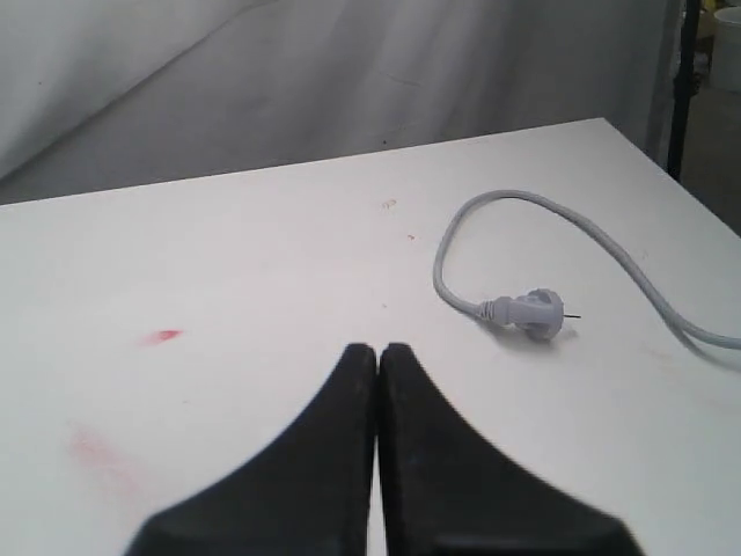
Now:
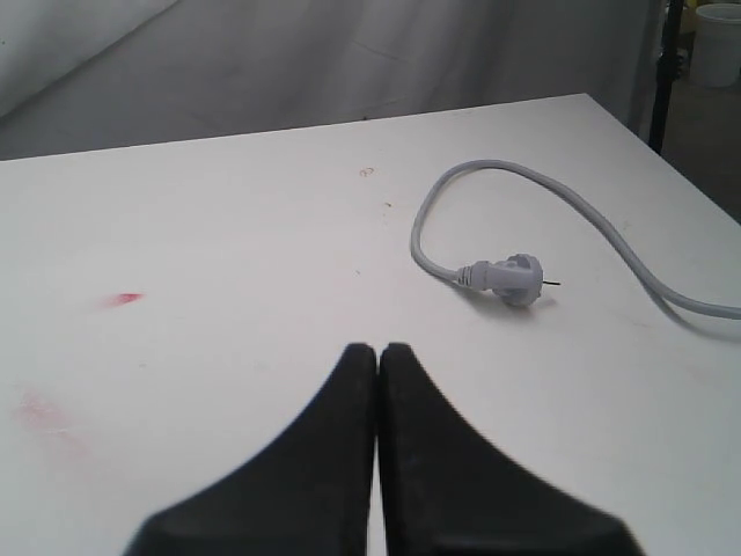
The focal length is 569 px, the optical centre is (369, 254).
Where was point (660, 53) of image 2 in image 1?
[677, 69]
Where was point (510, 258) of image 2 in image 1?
[530, 293]
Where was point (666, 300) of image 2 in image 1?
[684, 332]
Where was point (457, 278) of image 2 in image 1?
[480, 312]
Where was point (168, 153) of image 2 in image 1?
[198, 189]
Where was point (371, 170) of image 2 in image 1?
[393, 203]
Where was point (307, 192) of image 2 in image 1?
[332, 226]
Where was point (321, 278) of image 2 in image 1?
[348, 313]
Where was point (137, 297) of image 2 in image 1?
[176, 333]
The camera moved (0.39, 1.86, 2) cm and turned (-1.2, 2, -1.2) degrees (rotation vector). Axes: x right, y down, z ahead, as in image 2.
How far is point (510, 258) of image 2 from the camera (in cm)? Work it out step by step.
Same point in image 1: (530, 293)
Lens distortion: small
Without the rotation = (530, 293) rotated by (1.2, -2, 1.2) degrees = (508, 284)
Parallax in y = 284 − 258 = 26 px
Pixels from centre = 284 − 254 = 30 px
Depth = (focal length × move down − pixels from centre × move ahead) / parallax = (569 × 1.86 − 30 × 2) / 26 = (1058.34 − 60) / 26 = 998.34 / 26 = 38.4 cm
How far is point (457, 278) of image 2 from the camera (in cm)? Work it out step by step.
Same point in image 1: (480, 312)
Lens distortion: small
Without the rotation = (480, 312) rotated by (1.2, -2, 1.2) degrees = (458, 302)
Parallax in y = 302 − 278 = 24 px
Pixels from centre = 302 − 254 = 48 px
Depth = (focal length × move down − pixels from centre × move ahead) / parallax = (569 × 1.86 − 48 × 2) / 24 = (1058.34 − 96) / 24 = 962.34 / 24 = 40.1 cm
